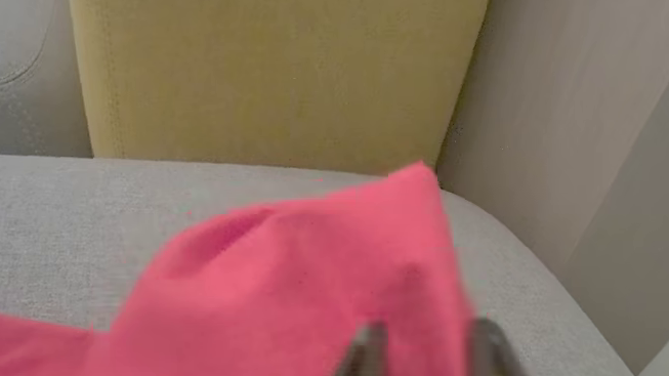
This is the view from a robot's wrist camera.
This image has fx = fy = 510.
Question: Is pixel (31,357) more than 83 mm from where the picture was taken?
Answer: yes

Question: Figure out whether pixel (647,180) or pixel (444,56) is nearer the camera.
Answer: pixel (647,180)

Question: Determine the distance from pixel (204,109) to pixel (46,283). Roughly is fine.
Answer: 222 mm

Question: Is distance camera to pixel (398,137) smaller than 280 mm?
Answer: no

